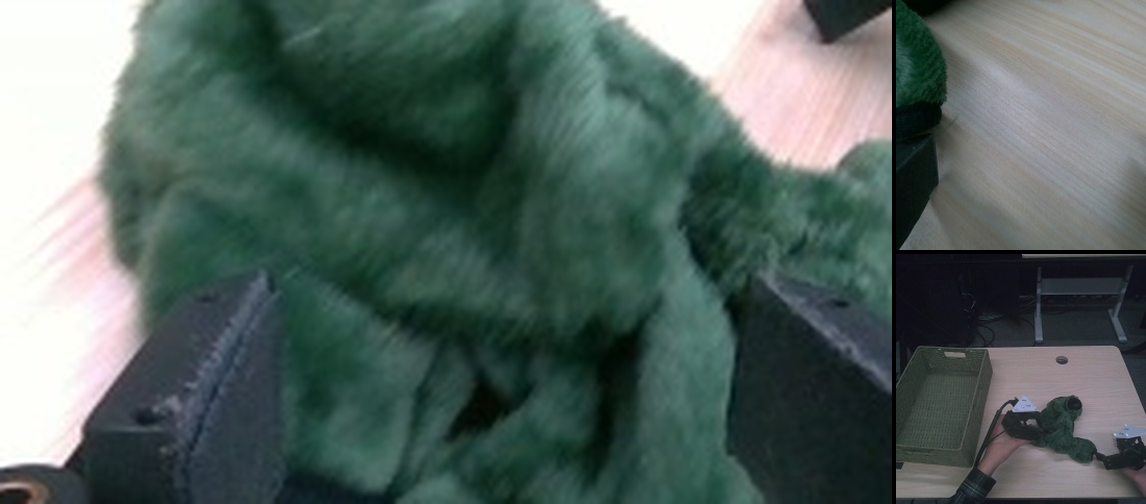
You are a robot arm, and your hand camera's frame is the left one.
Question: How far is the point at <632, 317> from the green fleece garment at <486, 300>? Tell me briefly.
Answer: I get 0.025 meters.

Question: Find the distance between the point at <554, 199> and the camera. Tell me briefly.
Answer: Approximately 0.139 meters.

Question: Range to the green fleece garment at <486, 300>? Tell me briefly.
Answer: 0.152 meters.

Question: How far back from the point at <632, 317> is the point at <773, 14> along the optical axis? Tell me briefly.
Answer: Approximately 0.163 meters.

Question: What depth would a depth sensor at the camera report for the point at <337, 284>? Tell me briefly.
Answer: I'd estimate 0.155 meters.

